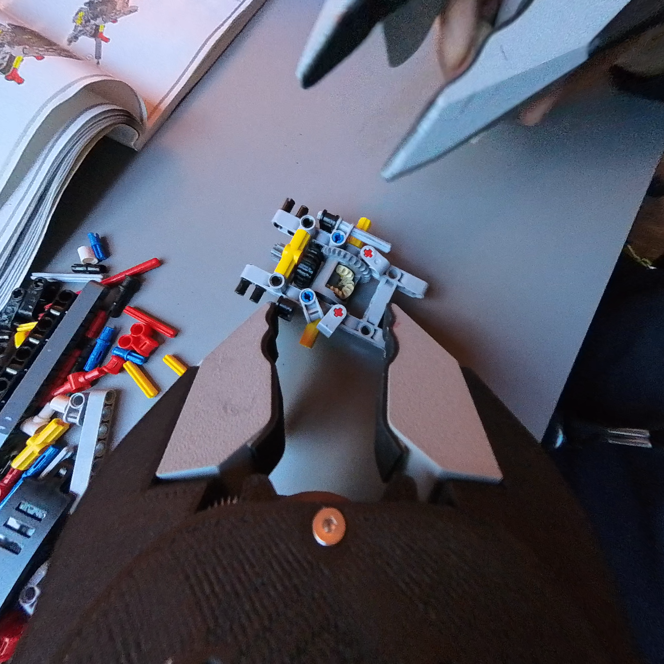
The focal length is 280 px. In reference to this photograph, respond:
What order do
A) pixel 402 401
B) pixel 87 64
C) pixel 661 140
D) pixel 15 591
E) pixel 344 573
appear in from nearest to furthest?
pixel 344 573
pixel 402 401
pixel 15 591
pixel 87 64
pixel 661 140

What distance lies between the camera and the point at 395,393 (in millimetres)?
82

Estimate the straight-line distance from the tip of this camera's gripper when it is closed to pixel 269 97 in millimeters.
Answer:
156

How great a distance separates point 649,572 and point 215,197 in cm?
28.8

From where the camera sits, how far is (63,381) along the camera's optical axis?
14.2 cm

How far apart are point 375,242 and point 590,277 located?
129 mm

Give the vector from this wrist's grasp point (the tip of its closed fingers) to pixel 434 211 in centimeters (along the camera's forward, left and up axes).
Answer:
(1.7, -6.2, 5.8)

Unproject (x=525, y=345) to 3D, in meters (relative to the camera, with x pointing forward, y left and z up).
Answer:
(0.150, -0.104, -0.007)

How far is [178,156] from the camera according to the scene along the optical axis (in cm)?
17.9

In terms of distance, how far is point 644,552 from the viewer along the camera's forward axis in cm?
12.5

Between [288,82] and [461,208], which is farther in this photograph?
[288,82]

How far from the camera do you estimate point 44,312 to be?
152 millimetres

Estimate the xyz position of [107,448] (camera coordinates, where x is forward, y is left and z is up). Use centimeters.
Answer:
(13.8, 11.1, -5.7)

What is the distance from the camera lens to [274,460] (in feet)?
0.250

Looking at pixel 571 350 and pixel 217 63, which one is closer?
pixel 571 350

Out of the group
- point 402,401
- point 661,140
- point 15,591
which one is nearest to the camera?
point 402,401

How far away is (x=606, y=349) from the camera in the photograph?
0.171m

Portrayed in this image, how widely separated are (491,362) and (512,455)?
93mm

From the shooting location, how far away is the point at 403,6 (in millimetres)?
105

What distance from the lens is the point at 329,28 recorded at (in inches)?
3.54

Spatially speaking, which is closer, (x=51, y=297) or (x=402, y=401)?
(x=402, y=401)

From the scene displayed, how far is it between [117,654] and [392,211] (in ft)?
0.616

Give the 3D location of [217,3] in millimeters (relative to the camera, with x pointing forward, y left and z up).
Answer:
(202, 83, 238)

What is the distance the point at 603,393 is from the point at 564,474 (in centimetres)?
5.1

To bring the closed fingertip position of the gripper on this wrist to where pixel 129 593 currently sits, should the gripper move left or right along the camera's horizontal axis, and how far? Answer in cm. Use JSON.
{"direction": "left", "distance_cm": 3.0}

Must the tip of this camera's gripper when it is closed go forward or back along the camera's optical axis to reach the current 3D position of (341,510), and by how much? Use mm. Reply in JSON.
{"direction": "back", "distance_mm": 100}

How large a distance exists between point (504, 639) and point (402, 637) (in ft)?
0.046
